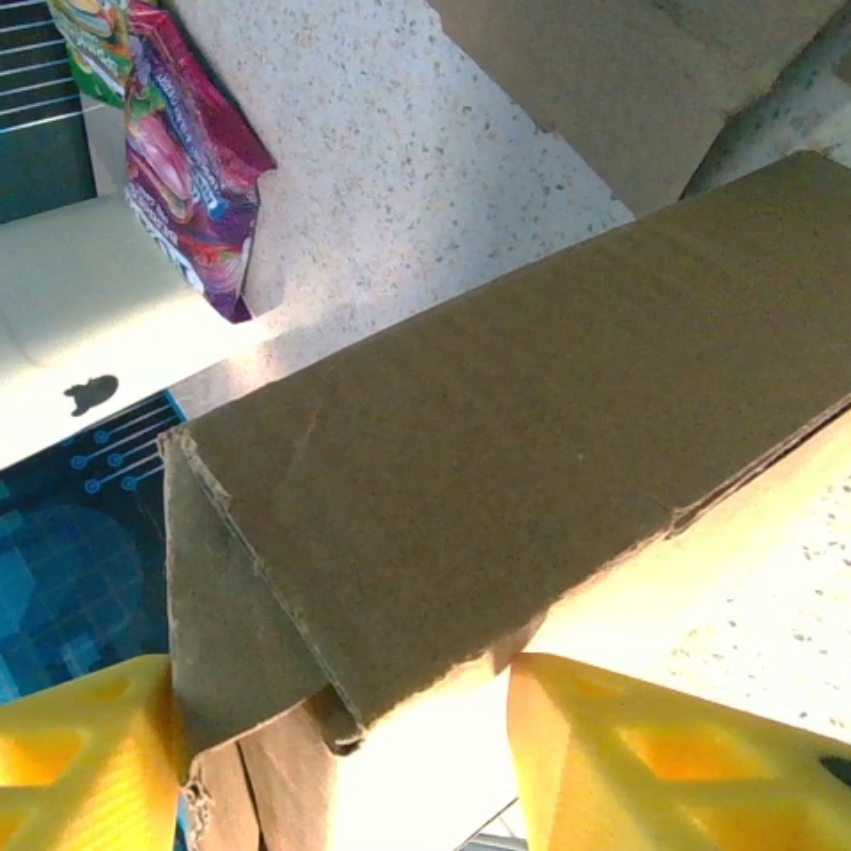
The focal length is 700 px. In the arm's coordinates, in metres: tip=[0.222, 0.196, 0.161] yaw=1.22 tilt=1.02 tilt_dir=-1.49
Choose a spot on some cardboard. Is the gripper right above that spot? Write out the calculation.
Cardboard: pixel (639, 80)
Going straight down, the gripper lands at: (349, 690)
Error right in the image ~ -0.077 m (measured in the arm's xy plane; from this camera angle, the point appears right of the landing spot)
Error up in the image ~ 0.024 m
Image right, in the arm's axes = (cos(yaw), sin(yaw)) = (cos(1.22), sin(1.22)) = (0.344, 0.939)
Image up, in the arm's axes = (-sin(yaw), cos(yaw)) = (-0.939, 0.344)
Move = error right * image right + error up * image up = -0.077 * (0.344, 0.939) + 0.024 * (-0.939, 0.344) = (-0.049, -0.064) m
Target = tip + move = (0.222, 0.196) + (-0.049, -0.064) = (0.173, 0.132) m
Length of the move = sqrt((-0.049)**2 + (-0.064)**2) = 0.081 m
Lined up (within 0.02 m)? 0.081 >= 0.02, so no
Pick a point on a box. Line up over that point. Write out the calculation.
Box: pixel (543, 461)
Going straight down, the gripper lands at: (349, 690)
Error right in the image ~ -0.003 m
Error up in the image ~ 0.020 m
Image right, in the arm's axes = (cos(yaw), sin(yaw)) = (cos(1.22), sin(1.22)) = (0.344, 0.939)
Image up, in the arm's axes = (-sin(yaw), cos(yaw)) = (-0.939, 0.344)
Move = error right * image right + error up * image up = -0.003 * (0.344, 0.939) + 0.020 * (-0.939, 0.344) = (-0.020, 0.004) m
Target = tip + move = (0.222, 0.196) + (-0.020, 0.004) = (0.202, 0.200) m
Length of the move = sqrt((-0.020)**2 + 0.004**2) = 0.02040 m
Lined up before the move (within 0.02 m)? 0.02040 >= 0.02, so no
